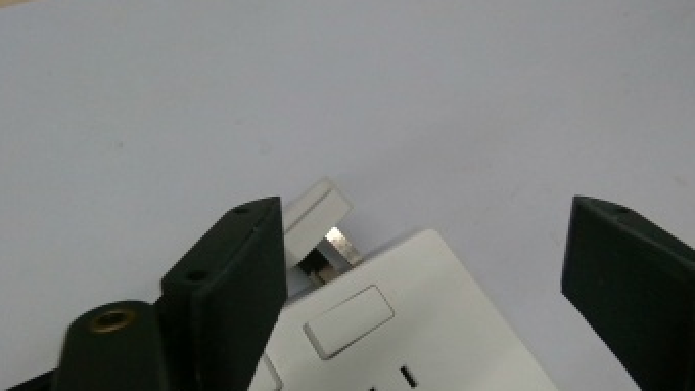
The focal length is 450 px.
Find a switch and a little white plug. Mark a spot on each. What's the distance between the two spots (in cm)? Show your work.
Switch: at (346, 318), depth ~ 15.3 cm
Little white plug: at (321, 228), depth ~ 16.1 cm
Offset in the image plane ~ 3.2 cm
Depth offset = 16.1 - 15.3 = 0.8 cm
Straight-line distance = sqrt(offset in the image plane**2 + depth offset**2) = sqrt(3.2**2 + 0.8**2) = 3.3 cm
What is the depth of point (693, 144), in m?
0.254
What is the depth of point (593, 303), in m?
0.094
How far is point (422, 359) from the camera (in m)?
0.151
